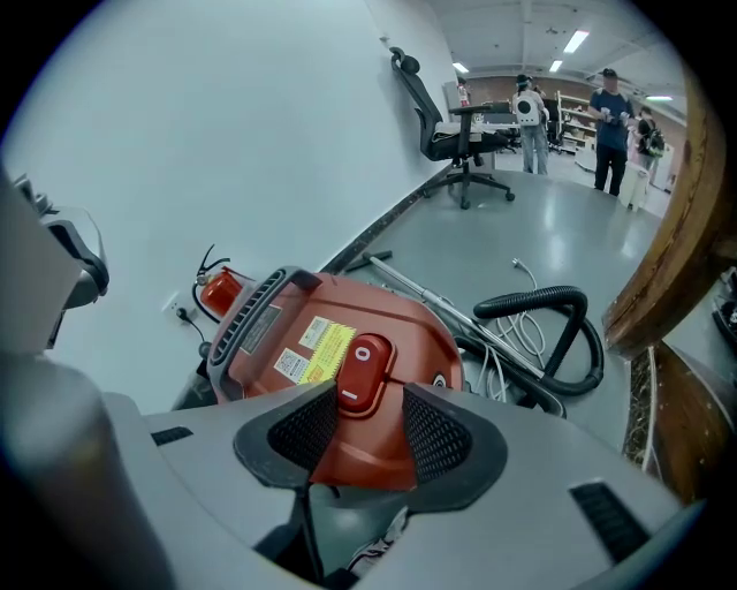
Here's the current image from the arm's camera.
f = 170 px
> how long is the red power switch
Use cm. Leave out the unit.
5.9
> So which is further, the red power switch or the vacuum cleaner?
vacuum cleaner
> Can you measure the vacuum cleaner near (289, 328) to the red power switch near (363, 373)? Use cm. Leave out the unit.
8.0
